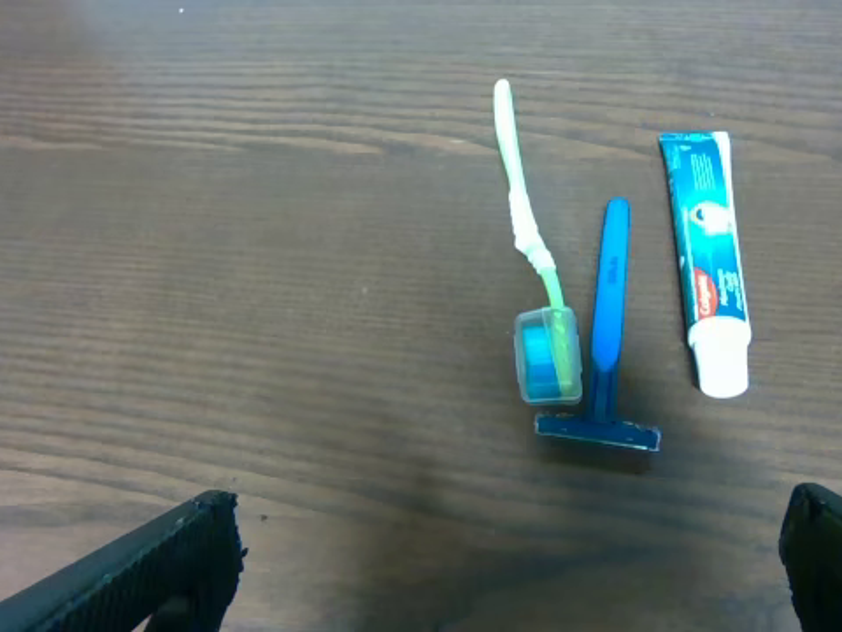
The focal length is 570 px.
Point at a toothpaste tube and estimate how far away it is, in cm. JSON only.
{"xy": [695, 150], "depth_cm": 25.6}
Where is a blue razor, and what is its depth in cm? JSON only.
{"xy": [593, 427], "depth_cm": 19.5}
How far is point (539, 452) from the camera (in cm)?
20.1
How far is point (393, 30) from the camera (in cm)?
35.2
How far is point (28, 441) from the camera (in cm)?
21.4
